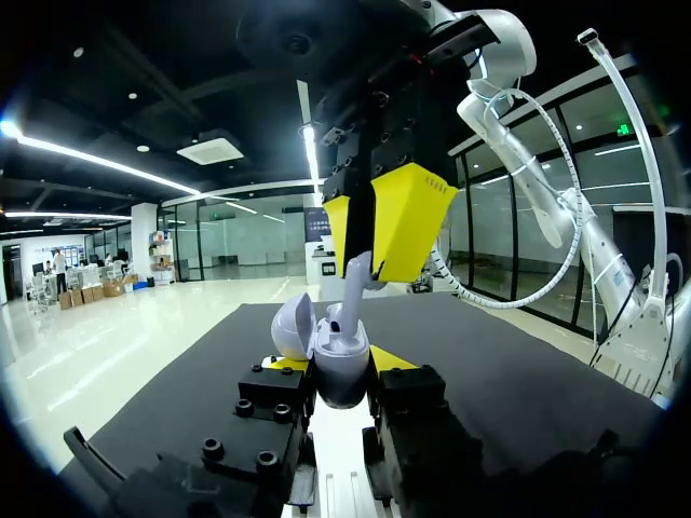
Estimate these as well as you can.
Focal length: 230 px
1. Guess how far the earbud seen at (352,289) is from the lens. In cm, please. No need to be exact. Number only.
8
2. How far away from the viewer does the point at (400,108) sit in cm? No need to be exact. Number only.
7
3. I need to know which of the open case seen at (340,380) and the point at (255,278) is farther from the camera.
point at (255,278)
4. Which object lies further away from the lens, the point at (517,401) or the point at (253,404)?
point at (517,401)
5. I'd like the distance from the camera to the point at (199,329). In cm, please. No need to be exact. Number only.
200
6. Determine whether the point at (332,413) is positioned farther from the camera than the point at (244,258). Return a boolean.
false
